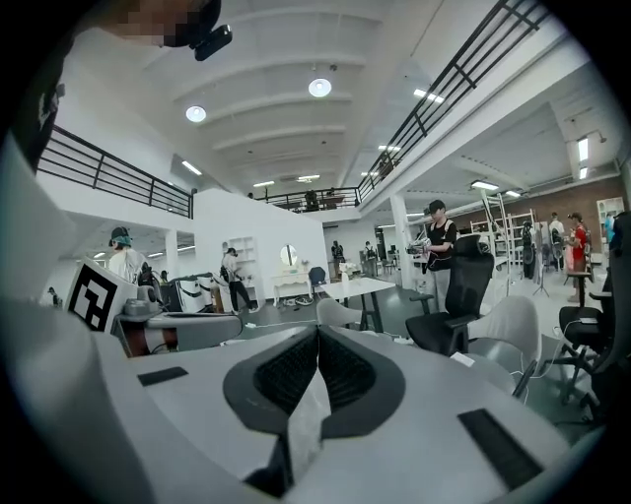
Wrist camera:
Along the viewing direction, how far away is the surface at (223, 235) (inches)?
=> approximately 149.8 inches
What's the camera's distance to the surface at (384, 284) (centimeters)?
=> approximately 156.5 centimeters
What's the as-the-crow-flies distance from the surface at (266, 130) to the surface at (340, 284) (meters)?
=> approximately 6.331 meters
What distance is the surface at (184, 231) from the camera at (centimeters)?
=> approximately 341.8 centimeters
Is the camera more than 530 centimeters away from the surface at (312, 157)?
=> yes
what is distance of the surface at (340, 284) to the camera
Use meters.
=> approximately 1.907 meters
